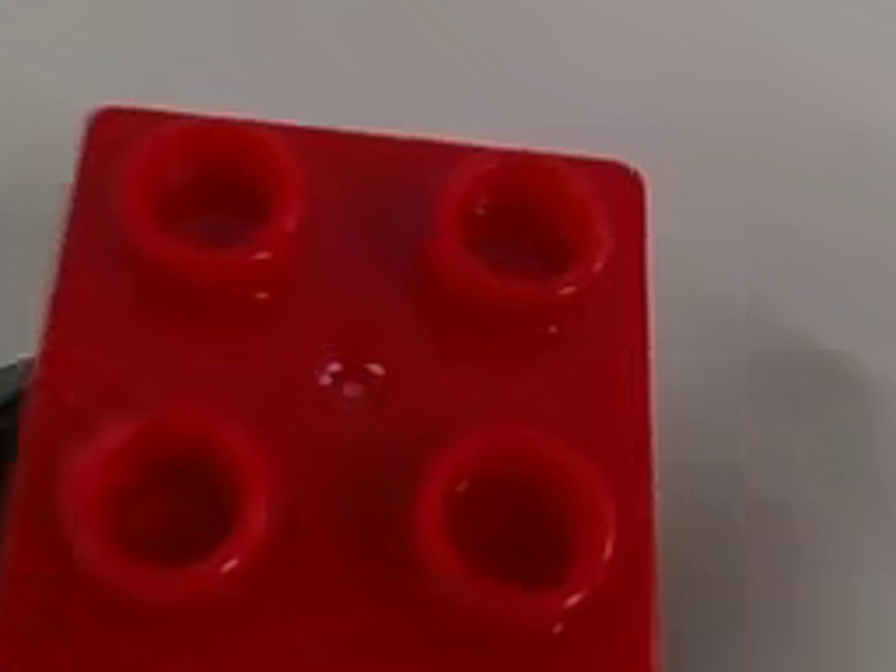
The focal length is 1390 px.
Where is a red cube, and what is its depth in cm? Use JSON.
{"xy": [330, 470], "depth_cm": 7.6}
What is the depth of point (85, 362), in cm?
7.7
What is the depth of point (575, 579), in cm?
7.2
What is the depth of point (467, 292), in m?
0.08
